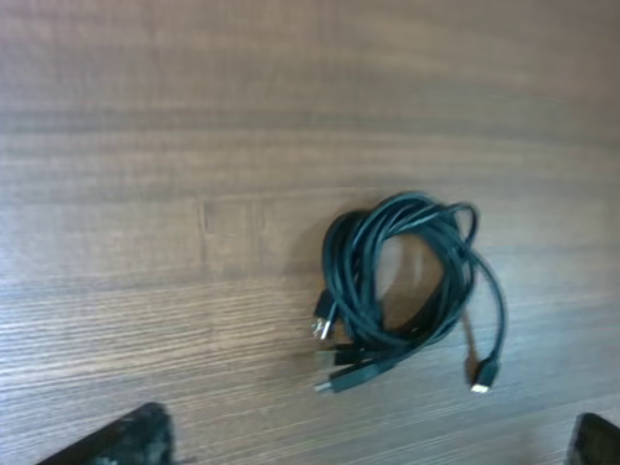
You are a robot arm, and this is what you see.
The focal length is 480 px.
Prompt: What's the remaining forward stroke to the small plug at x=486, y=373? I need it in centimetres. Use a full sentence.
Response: The forward offset of the small plug at x=486, y=373 from the gripper's fingertips along the approach axis is 22.3 cm.

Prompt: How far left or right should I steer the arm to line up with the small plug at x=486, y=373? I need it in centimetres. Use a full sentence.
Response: The side offset from the fingertips to the small plug at x=486, y=373 works out to 8.4 cm right.

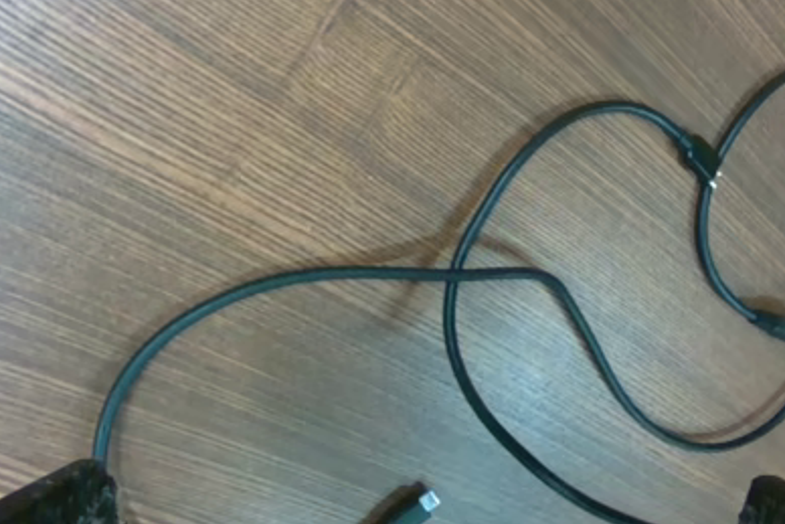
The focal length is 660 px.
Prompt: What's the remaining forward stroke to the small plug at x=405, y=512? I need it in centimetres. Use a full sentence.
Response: The forward offset of the small plug at x=405, y=512 from the gripper's fingertips along the approach axis is 17.0 cm.

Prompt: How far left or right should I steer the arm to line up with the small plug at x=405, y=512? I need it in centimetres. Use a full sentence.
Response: The side offset from the fingertips to the small plug at x=405, y=512 works out to 1.5 cm left.

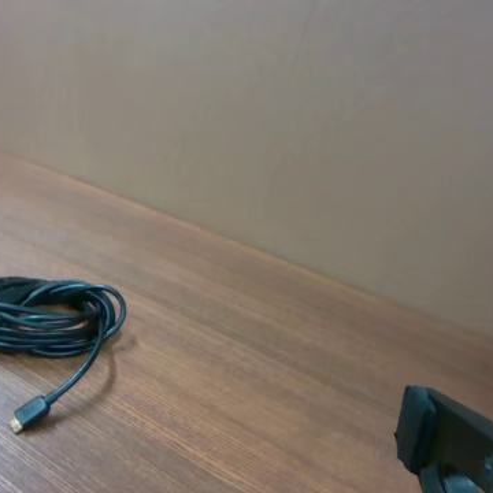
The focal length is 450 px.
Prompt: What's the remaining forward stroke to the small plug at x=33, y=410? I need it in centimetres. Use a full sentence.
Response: The forward offset of the small plug at x=33, y=410 from the gripper's fingertips along the approach axis is 15.9 cm.

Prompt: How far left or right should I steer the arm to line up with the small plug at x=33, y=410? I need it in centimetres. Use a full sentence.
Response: The side offset from the fingertips to the small plug at x=33, y=410 works out to 11.3 cm left.

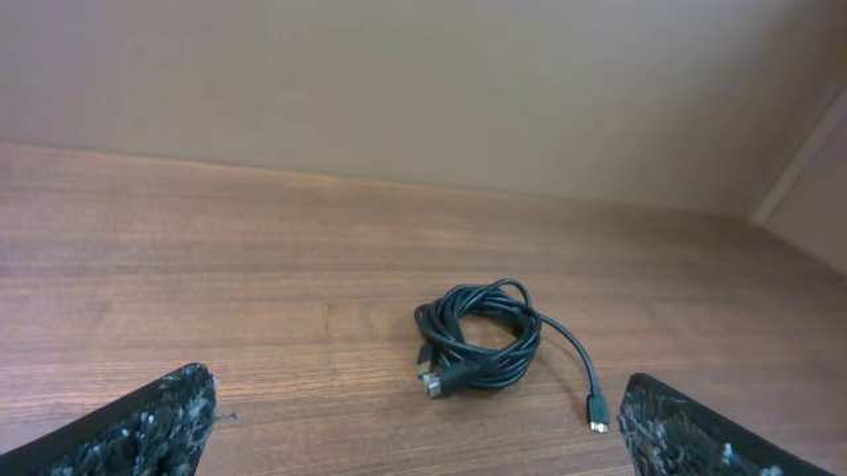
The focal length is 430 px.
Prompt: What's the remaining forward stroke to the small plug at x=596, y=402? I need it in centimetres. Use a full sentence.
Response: The forward offset of the small plug at x=596, y=402 from the gripper's fingertips along the approach axis is 17.8 cm.

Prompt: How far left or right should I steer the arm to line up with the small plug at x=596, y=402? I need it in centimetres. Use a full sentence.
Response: The side offset from the fingertips to the small plug at x=596, y=402 works out to 13.7 cm right.

